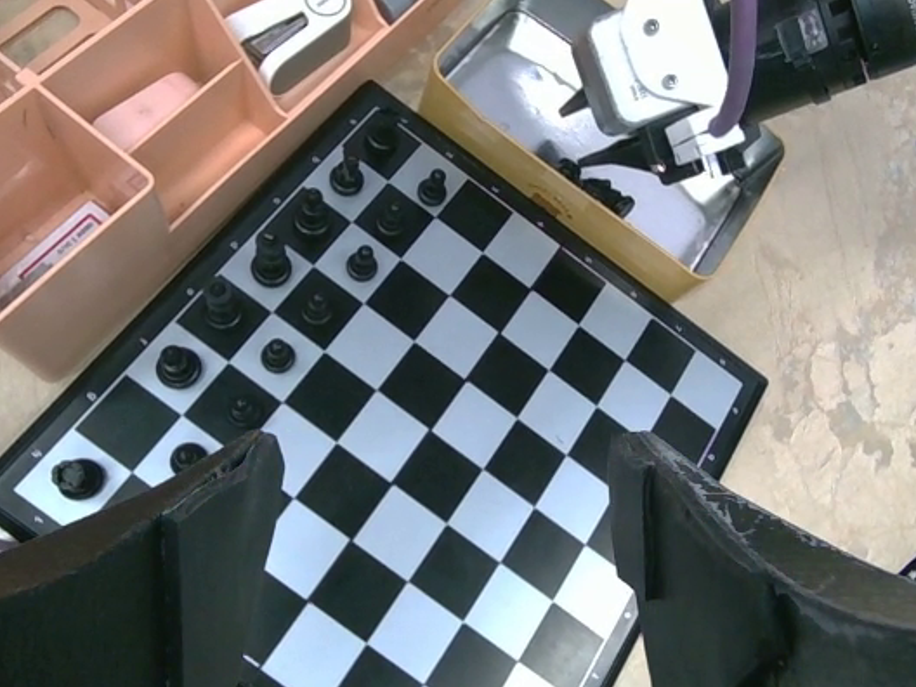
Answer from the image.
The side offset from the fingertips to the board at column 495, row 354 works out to 0.9 cm right.
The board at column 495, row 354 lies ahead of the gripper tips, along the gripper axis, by 16.6 cm.
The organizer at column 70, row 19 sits 37.5 cm from the gripper's fingertips.
